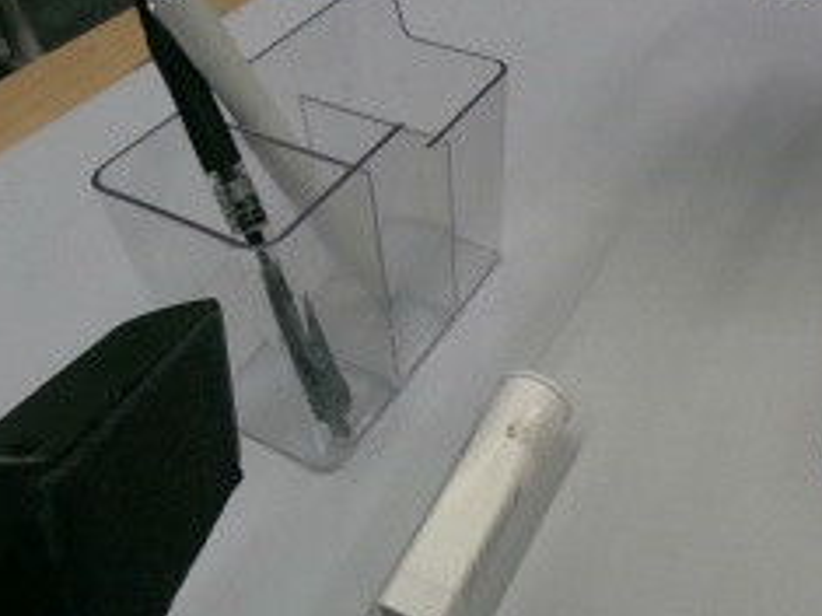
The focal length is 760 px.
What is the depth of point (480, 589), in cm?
23.0
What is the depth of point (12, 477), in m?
0.064
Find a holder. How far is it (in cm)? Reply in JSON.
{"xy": [383, 194], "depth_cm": 21.4}
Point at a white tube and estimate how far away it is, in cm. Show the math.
Location: (424, 596)
Edge pixels: (445, 489), (504, 521)
Span in pixels = √((504 − 445)² + (521 − 489)²) = 67 px
Real span ≈ 2.0 cm
Depth = focal length × real span ÷ span in pixels = 760 × 2.0 ÷ 67 = 22.7 cm
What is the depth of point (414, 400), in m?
0.277
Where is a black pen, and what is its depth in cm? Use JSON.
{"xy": [327, 386], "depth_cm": 23.1}
